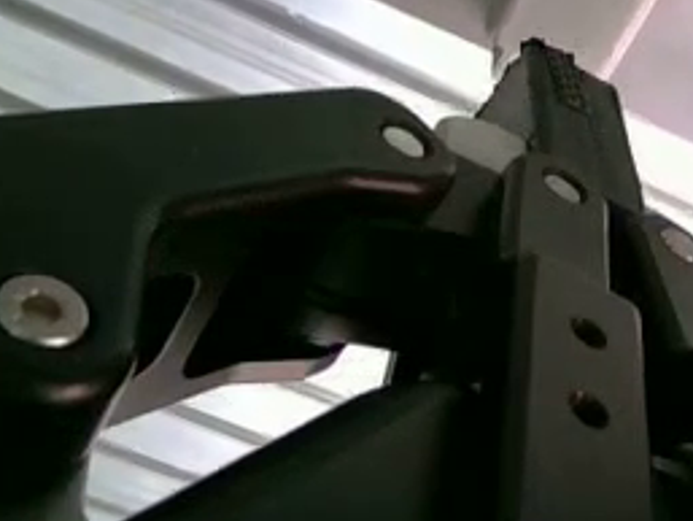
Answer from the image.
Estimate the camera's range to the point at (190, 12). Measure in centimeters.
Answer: About 38.1 centimeters.
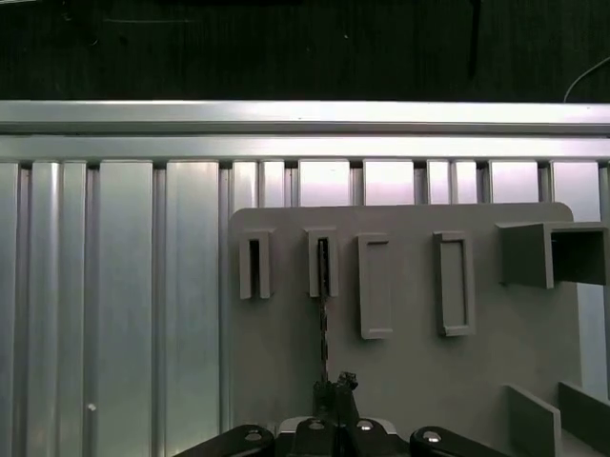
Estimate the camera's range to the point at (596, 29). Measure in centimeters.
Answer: About 110.8 centimeters.
